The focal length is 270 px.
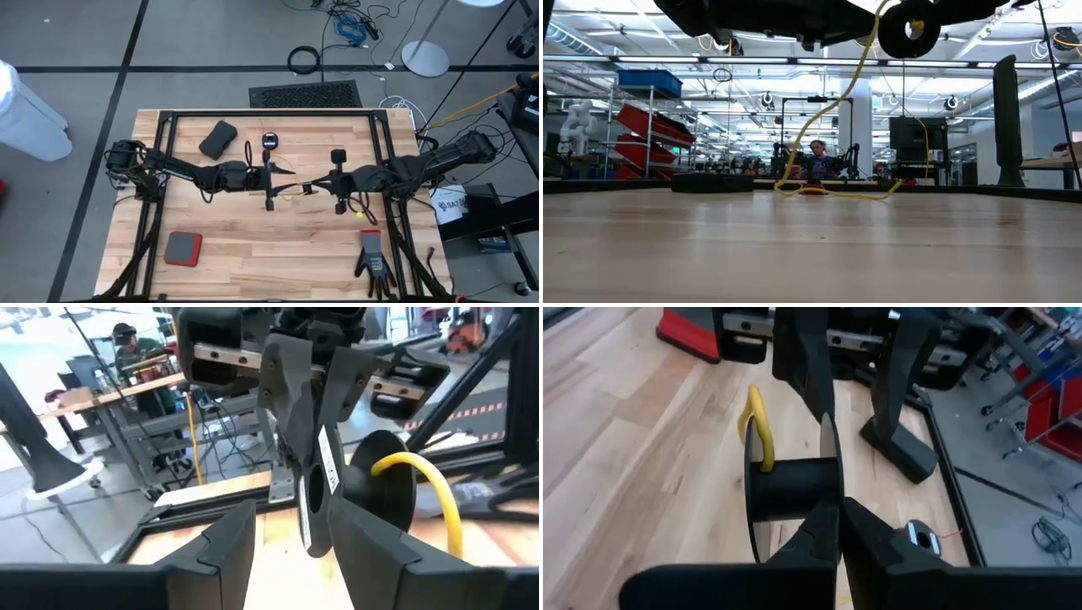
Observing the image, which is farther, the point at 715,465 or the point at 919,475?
the point at 919,475

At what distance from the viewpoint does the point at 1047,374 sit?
269.5 cm

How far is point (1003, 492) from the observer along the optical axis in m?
2.273

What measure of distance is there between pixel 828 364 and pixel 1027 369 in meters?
3.790

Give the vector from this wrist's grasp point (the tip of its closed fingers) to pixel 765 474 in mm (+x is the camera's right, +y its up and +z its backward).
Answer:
(-32, 12, -10)

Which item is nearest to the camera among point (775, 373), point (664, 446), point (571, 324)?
point (775, 373)

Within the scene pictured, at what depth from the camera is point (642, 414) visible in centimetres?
36.3

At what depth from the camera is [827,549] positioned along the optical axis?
0.065 meters

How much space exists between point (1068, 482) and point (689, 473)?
13.286 feet

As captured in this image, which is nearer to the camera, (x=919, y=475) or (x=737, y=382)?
(x=737, y=382)

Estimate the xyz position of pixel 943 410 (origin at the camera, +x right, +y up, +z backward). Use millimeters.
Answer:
(1279, 487, -2694)

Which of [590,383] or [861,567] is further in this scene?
[590,383]

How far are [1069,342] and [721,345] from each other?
357.2 centimetres

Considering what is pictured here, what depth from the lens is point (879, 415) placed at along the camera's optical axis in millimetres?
159

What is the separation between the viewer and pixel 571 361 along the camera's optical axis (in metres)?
0.363

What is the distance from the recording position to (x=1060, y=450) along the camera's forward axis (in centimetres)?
262.9

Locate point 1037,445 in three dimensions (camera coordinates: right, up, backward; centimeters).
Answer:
(217.0, 13.4, -262.5)

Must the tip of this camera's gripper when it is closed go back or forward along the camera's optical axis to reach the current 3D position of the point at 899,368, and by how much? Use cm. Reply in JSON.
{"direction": "forward", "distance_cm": 4.9}

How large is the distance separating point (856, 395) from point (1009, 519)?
6.790 ft

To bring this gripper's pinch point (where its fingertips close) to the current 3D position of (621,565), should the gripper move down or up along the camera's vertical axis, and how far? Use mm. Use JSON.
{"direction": "down", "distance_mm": 82}

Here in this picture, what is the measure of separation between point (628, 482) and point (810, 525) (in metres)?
0.309

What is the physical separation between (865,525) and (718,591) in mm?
51

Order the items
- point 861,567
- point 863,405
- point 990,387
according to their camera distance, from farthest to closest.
point 990,387 > point 863,405 > point 861,567

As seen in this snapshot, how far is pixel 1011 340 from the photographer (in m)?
3.050

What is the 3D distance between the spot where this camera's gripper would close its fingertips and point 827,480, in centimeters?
1.5

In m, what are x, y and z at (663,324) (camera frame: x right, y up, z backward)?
(-0.250, 0.226, -0.450)

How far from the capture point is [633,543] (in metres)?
0.273
